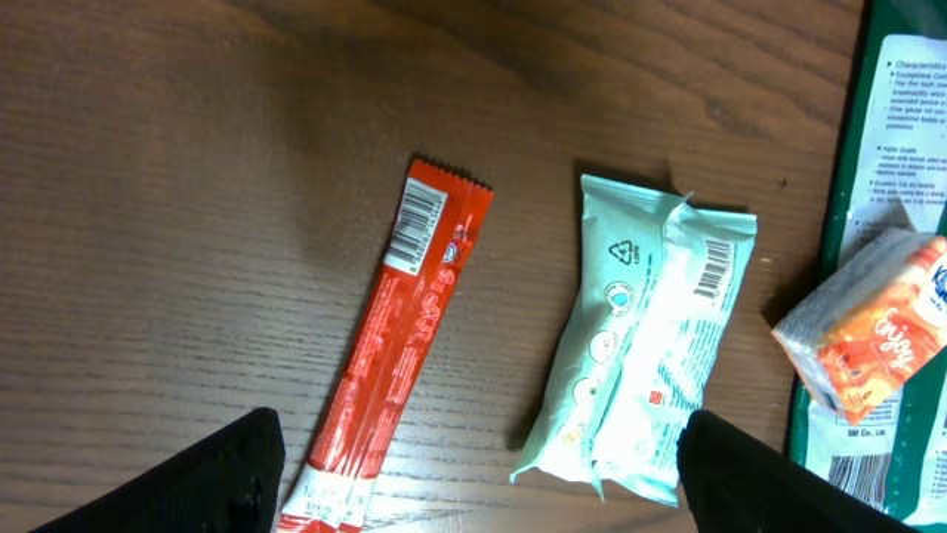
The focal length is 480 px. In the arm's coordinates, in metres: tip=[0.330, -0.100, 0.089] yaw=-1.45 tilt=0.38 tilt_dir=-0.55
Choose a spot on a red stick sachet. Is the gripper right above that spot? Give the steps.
Red stick sachet: pixel (394, 356)
Where the gripper would land: (416, 317)
Gap right in the image ≈ -0.009 m
Gap up in the image ≈ -0.015 m
Image right, in the arm's axes = (cos(yaw), sin(yaw)) = (cos(-1.45), sin(-1.45)) = (0.121, -0.993)
Image up, in the arm's axes = (-sin(yaw), cos(yaw)) = (0.993, 0.121)
Move = gap right × image right + gap up × image up = -0.009 × (0.121, -0.993) + (-0.015) × (0.993, 0.121) = (-0.016, 0.007) m
Goal = tip + move = (0.330, -0.100) + (-0.016, 0.007) = (0.314, -0.093) m
Distance to move = √((-0.016)² + 0.007²) = 0.017 m
Lined up (within 0.02 m)? 0.017 < 0.02, so yes
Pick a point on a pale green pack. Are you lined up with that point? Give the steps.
Pale green pack: pixel (642, 356)
Where the gripper would land: (416, 317)
Gap right in the image ≈ 0.089 m
Gap up in the image ≈ -0.017 m
Image right, in the arm's axes = (cos(yaw), sin(yaw)) = (cos(-1.45), sin(-1.45)) = (0.121, -0.993)
Image up, in the arm's axes = (-sin(yaw), cos(yaw)) = (0.993, 0.121)
Move = gap right × image right + gap up × image up = 0.089 × (0.121, -0.993) + (-0.017) × (0.993, 0.121) = (-0.006, -0.090) m
Goal = tip + move = (0.330, -0.100) + (-0.006, -0.090) = (0.324, -0.190) m
Distance to move = √((-0.006)² + (-0.090)²) = 0.090 m
Lined up (within 0.02 m)? 0.090 ≥ 0.02, so no
